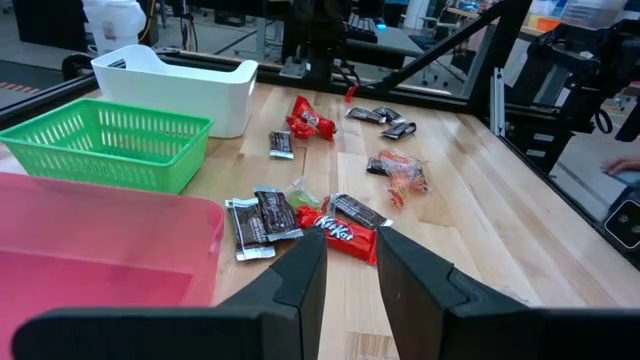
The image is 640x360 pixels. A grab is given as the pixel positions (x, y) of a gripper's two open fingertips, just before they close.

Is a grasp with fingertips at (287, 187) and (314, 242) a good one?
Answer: Yes

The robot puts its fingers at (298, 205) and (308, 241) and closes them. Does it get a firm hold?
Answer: Yes

